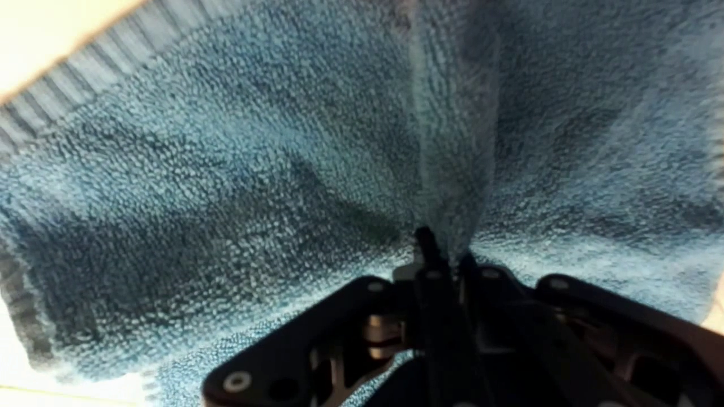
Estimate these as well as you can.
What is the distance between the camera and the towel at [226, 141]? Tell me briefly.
Depth: 140 millimeters.
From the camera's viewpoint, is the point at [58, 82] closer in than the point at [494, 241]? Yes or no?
yes
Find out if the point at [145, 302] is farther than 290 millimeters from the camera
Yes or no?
no
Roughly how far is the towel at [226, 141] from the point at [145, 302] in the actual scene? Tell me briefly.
Looks like 69 millimeters.
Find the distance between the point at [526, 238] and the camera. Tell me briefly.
162 millimeters or so.
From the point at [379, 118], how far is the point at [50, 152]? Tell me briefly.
Just about 109 millimeters.
